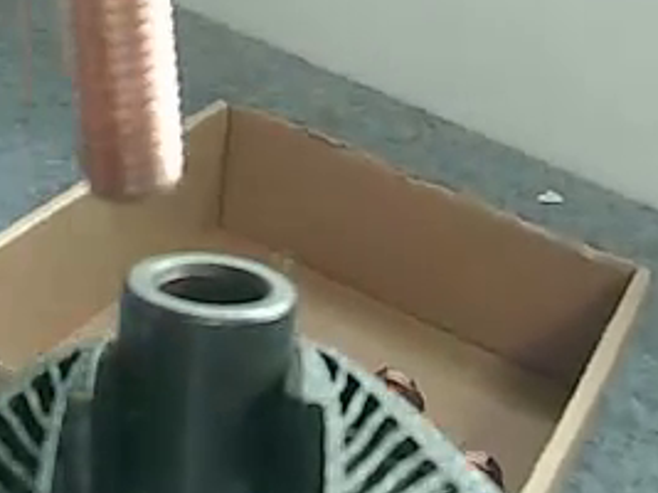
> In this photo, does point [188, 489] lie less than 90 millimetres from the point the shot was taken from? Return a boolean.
false
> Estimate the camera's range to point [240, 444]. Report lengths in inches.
Close to 4.5 inches.
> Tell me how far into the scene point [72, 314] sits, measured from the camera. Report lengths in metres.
The depth is 0.339 metres.
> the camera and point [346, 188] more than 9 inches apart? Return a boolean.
true
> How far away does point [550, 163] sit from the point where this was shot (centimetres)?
It's roughly 50.4 centimetres from the lens.
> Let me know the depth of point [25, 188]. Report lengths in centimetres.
I'd estimate 41.1 centimetres.
